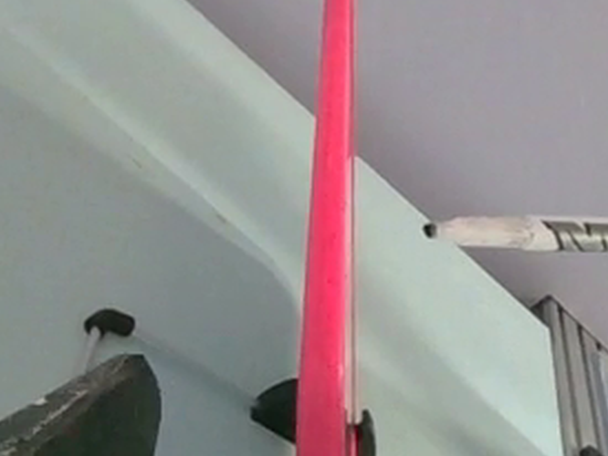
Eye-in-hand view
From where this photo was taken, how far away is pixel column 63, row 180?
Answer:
It's roughly 53.7 cm from the lens.
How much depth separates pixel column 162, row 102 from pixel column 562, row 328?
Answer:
Close to 23.4 cm.
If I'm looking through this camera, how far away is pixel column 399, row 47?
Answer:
Roughly 83.1 cm.
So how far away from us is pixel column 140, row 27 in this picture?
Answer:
Maybe 72.2 cm.
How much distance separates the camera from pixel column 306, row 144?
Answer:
I'd say 78.7 cm.
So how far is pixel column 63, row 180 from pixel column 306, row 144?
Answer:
Estimated: 28.6 cm.
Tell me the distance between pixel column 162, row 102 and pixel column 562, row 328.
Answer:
Best guess: 45.6 cm.
